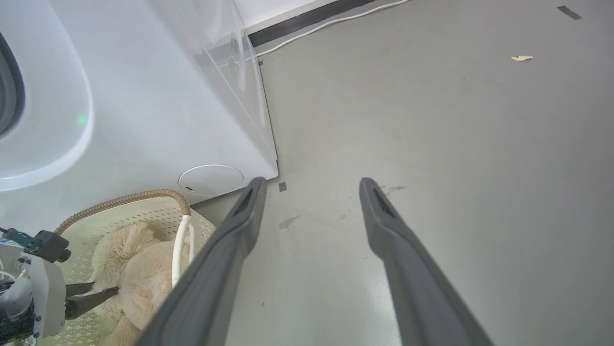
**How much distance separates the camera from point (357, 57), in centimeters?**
It's 64.1 centimetres away.

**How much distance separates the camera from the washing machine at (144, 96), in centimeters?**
It's 26.6 centimetres away.

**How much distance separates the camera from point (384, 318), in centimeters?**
It's 35.3 centimetres away.

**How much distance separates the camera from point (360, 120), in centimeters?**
It's 54.1 centimetres away.

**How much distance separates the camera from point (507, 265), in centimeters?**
It's 34.4 centimetres away.

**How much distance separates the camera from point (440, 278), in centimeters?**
It's 6.5 centimetres away.

